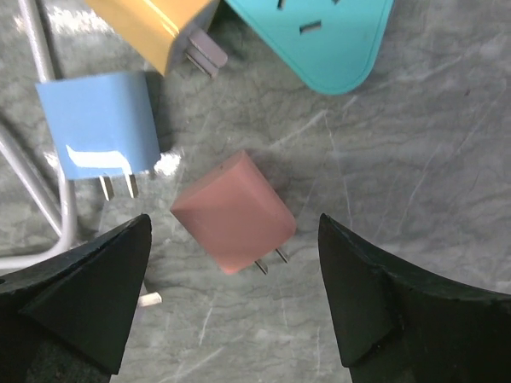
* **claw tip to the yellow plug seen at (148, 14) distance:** 3.4 inches
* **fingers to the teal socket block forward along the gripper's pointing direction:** 1.2 inches
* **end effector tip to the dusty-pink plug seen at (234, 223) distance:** 0.1 inches
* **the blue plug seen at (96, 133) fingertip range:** 2.7 inches
